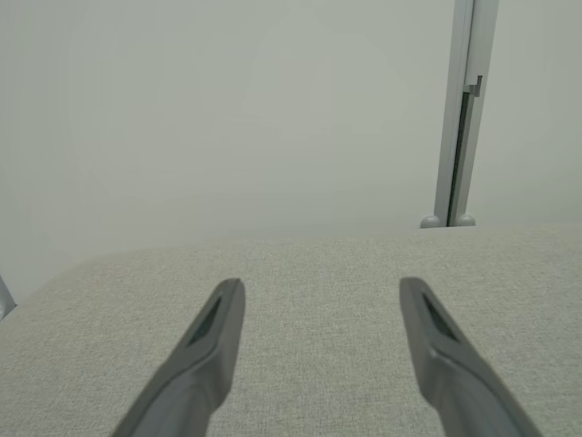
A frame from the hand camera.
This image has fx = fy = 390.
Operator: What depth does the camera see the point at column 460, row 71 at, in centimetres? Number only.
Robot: 68.2
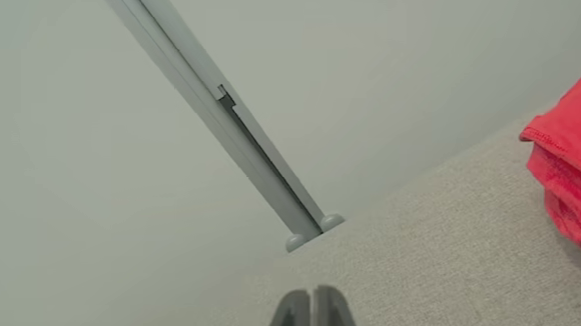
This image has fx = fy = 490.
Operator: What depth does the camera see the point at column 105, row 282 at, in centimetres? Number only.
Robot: 87.7
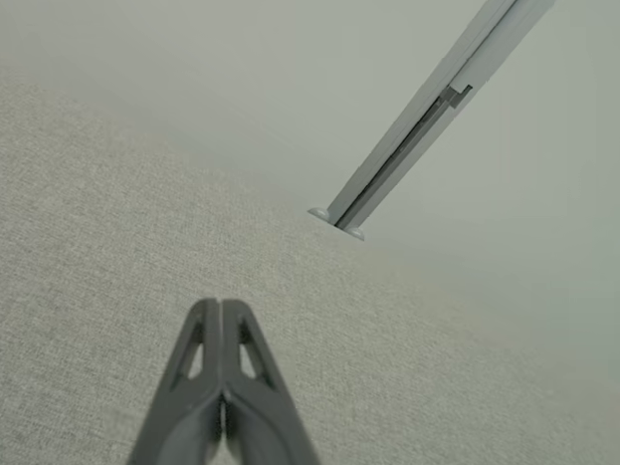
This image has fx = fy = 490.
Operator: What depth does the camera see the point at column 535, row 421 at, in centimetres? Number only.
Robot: 38.8
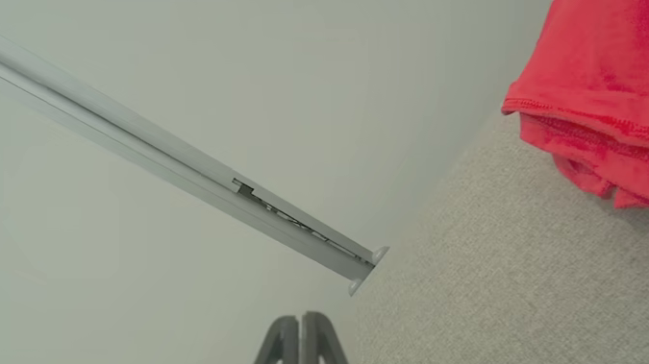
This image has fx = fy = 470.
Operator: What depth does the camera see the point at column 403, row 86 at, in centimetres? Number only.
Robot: 72.5
